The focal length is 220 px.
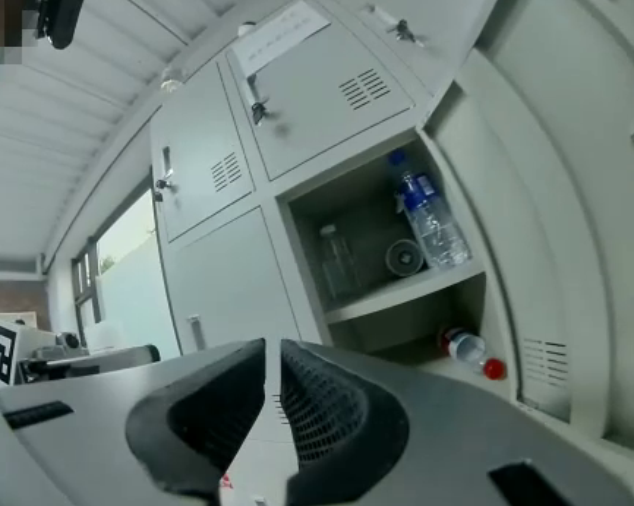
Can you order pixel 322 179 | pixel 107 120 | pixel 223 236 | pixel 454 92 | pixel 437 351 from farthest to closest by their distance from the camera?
pixel 107 120, pixel 437 351, pixel 223 236, pixel 322 179, pixel 454 92

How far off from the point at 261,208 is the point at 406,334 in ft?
1.792

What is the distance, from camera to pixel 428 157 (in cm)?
35.4

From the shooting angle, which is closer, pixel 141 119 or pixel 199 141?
pixel 199 141

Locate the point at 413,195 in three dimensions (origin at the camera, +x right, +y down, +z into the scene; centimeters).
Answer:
(17.1, -9.8, 37.9)

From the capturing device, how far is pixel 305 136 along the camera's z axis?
34.1 centimetres

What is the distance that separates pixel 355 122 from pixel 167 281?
499mm

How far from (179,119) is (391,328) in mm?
838

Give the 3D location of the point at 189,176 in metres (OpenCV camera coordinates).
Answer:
(-0.281, -0.173, 0.425)

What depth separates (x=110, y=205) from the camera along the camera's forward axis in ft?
5.773

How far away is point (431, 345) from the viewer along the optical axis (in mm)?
549

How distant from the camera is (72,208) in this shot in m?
1.537

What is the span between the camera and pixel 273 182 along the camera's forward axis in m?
0.357

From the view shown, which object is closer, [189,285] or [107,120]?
[189,285]

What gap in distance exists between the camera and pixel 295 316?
33.6 cm

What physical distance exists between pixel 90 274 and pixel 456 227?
3.618 m

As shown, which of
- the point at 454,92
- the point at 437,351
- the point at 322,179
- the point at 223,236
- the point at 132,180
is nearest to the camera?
the point at 454,92

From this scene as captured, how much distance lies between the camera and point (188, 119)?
0.442 meters

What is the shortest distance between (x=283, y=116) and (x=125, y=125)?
1776 mm

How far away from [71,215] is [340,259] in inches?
122.90

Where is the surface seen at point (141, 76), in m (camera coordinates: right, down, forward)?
(-1.206, -1.287, 1.000)

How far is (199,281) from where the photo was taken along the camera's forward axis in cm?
40.0

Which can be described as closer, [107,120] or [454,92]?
[454,92]
